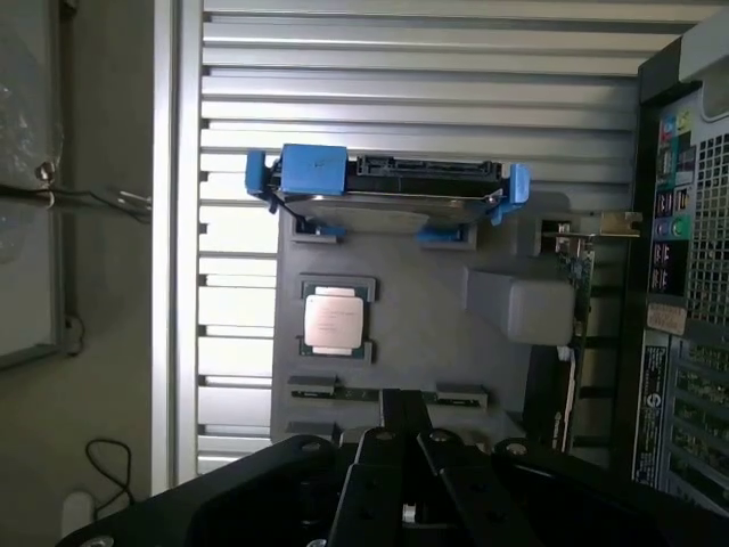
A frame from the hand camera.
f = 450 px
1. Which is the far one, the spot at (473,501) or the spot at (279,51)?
The spot at (279,51)
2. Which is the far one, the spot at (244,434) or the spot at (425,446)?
The spot at (244,434)
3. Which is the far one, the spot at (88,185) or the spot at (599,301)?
The spot at (88,185)
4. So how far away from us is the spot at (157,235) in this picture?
13.7 inches
